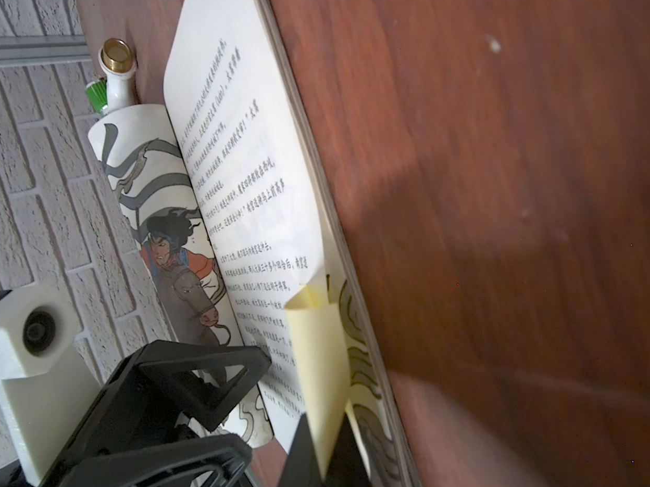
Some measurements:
Query: Checking: how far is the surface at (334, 346) from my camera right now? (Unit: inches) Just the number.
Result: 3.5
Query: Find out if the surface at (253, 25) is farther than 6 inches from the camera
(yes/no)
Result: No
Query: What's the camera's distance to the surface at (337, 34)? (Unit: inches) Just the number.
Result: 3.2
Query: Let me know the depth of the surface at (189, 79). (Unit: inches) Just the number.
Result: 7.1
Query: Give me the range from the camera to the surface at (337, 75). (Unit: inches) Just the number.
Result: 3.3
Query: Which is at less depth: the surface at (122, 177) or the surface at (285, 20)?
Result: surface at (285, 20)
Query: For the log: distance between the surface at (337, 34) and the surface at (122, 177)? (Unit: inches) Just the number.
Result: 8.1
